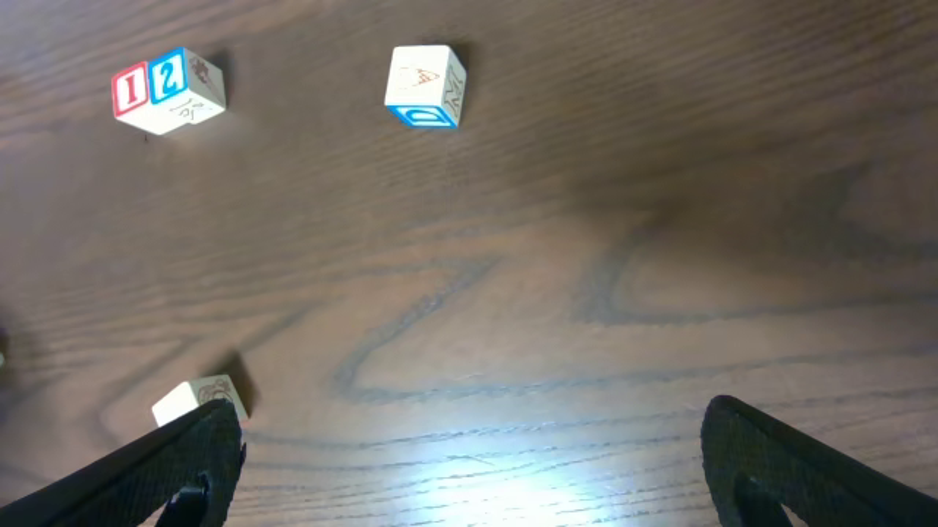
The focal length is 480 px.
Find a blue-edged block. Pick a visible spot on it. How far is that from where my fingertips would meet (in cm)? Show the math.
Where the fingertips would meet: at (463, 435), depth ≈ 9.5 cm
Blue-edged block: at (427, 85), depth ≈ 22.7 cm
Forward = object depth − fingertip depth = 22.7 − 9.5 = 13.2 cm
Right of the fingertips ≈ -1.8 cm
Down from the fingertips ≈ -11.9 cm
Straight-line distance = √(forward² + right² + down²) = √(13.2² + (-1.8)² + (-11.9)²) = 17.9 cm
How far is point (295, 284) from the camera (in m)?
0.272
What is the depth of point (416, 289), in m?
0.248
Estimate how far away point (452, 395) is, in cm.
23.7
